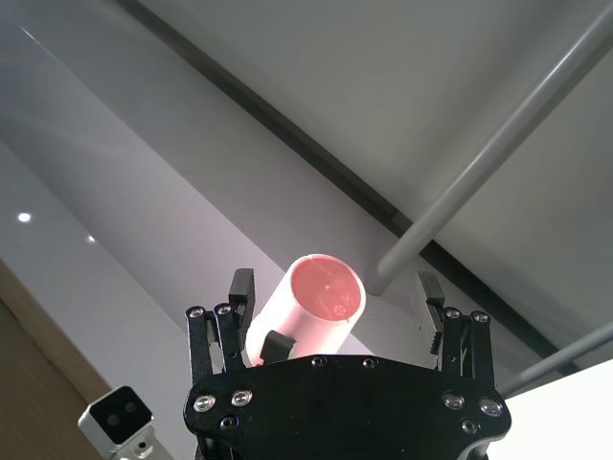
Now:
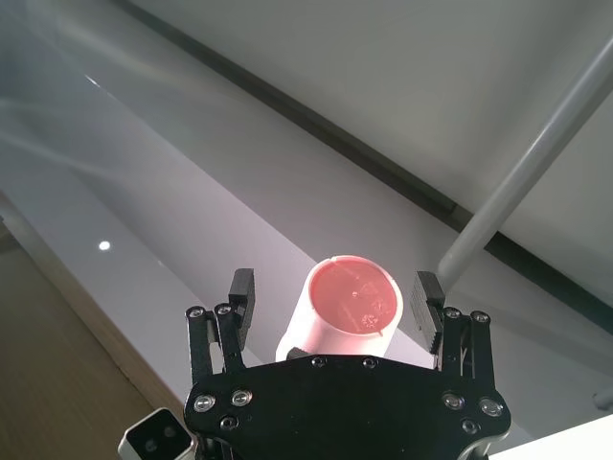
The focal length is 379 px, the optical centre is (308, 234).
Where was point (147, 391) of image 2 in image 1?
[74, 376]
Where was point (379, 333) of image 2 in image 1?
[347, 320]
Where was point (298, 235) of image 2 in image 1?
[249, 227]
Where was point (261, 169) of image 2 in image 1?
[216, 158]
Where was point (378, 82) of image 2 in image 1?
[338, 88]
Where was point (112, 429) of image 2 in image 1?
[30, 416]
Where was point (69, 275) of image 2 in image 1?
out of view
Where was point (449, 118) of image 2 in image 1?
[399, 131]
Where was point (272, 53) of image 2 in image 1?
[235, 43]
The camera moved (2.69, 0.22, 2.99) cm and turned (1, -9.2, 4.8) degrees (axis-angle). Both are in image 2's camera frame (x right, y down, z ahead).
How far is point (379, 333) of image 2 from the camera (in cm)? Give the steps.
In image 1: (347, 320)
Lens distortion: small
Corrected for the turn = (347, 320) rotated by (-1, 9.2, -4.8) degrees = (418, 324)
Shift in x = 418 - 379 = 39 px
Pixels from centre = 418 - 308 = 110 px
Depth = (focal length * move right - pixels from centre * move ahead) / shift = (379 * 2.69 - 110 * 2.99) / 39 = (1019.51 - 328.9) / 39 = 690.61 / 39 = 17.7 cm
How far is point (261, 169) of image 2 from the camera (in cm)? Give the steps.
In image 1: (216, 158)
Lens distortion: small
Corrected for the turn = (216, 158) rotated by (-1, 9.2, -4.8) degrees = (273, 172)
Shift in x = 273 - 261 = 12 px
Pixels from centre = 273 - 308 = -35 px
Depth = (focal length * move right - pixels from centre * move ahead) / shift = (379 * 2.69 - (-35) * 2.99) / 12 = (1019.51 - (-104.65)) / 12 = 1124.16 / 12 = 93.7 cm
